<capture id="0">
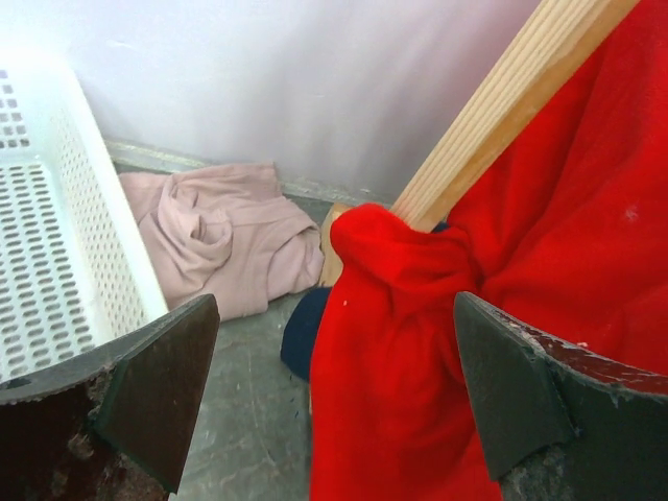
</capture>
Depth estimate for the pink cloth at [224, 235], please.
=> Estimated at 0.409 m.
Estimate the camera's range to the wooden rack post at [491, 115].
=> 0.244 m or so.
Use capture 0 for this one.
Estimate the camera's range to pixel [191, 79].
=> The camera is 0.423 m from pixel [191, 79].
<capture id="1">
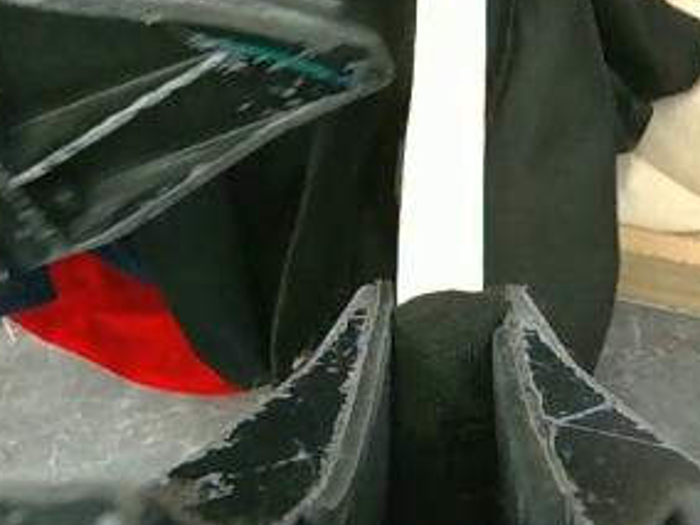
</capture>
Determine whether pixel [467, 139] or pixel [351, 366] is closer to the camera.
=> pixel [351, 366]
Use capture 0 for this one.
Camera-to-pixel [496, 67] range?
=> Roughly 0.246 m from the viewpoint.
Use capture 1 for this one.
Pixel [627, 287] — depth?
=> I'd estimate 0.522 m.
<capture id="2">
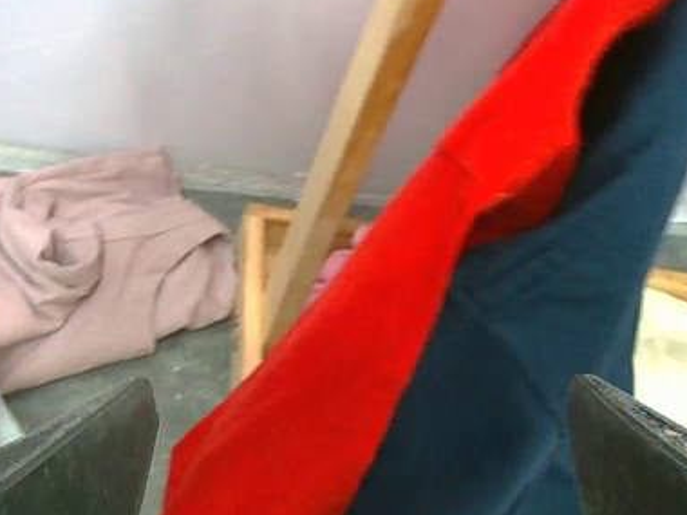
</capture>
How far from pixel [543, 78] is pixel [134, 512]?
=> Roughly 0.127 m.
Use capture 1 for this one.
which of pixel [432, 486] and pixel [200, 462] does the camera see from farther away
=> Pixel [432, 486] is farther.
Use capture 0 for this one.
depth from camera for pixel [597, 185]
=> It's roughly 0.240 m from the lens.
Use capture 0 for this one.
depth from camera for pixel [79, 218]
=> It's roughly 0.376 m from the lens.
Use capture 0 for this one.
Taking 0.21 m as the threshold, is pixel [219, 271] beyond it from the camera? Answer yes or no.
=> Yes.
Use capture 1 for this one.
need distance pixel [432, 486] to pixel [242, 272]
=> 0.333 m or so.
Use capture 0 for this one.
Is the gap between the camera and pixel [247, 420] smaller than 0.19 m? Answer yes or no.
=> No.
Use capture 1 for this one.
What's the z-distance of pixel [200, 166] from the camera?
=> 0.212 m or so.
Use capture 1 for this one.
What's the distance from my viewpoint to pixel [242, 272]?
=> About 0.446 m from the camera.
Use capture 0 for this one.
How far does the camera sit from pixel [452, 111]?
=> The camera is 0.470 m from pixel [452, 111].
